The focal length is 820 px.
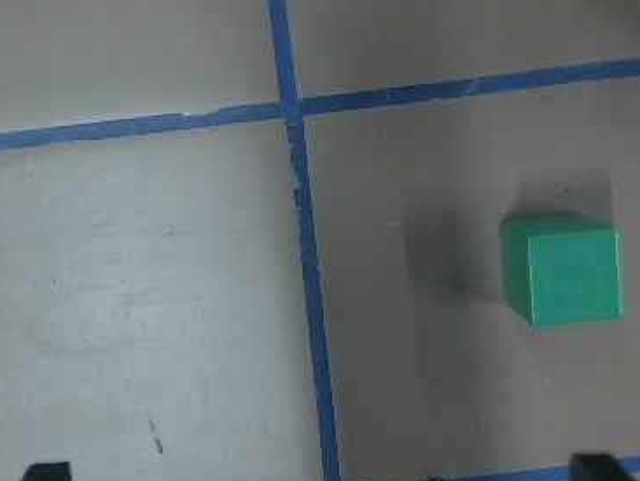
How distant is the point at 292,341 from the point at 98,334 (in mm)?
115

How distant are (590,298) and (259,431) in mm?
206

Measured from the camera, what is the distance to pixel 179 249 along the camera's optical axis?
47.4 centimetres

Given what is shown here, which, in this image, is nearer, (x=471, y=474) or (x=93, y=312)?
(x=93, y=312)

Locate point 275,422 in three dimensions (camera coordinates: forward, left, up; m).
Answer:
(0.503, 0.027, -0.109)

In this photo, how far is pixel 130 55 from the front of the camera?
0.446m

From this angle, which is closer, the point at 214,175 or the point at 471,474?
the point at 214,175

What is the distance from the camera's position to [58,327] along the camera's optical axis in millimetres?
481

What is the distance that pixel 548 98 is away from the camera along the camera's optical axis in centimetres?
46.7

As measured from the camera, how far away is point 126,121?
455 mm

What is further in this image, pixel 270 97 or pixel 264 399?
pixel 264 399

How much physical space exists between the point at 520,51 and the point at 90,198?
25.8cm

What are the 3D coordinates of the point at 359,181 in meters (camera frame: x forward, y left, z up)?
(0.472, -0.022, 0.034)

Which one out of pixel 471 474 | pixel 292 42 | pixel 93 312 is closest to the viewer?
pixel 292 42

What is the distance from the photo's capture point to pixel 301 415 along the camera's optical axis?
0.503 meters

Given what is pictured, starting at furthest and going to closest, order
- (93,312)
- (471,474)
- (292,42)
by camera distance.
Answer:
(471,474)
(93,312)
(292,42)

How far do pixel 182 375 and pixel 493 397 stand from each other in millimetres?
187

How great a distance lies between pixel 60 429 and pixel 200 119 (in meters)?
0.207

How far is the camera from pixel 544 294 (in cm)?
44.3

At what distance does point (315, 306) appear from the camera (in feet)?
1.601

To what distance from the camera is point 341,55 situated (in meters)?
0.454

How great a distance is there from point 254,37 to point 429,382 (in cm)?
22.8

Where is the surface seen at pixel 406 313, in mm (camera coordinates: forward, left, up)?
(492, -51, -43)
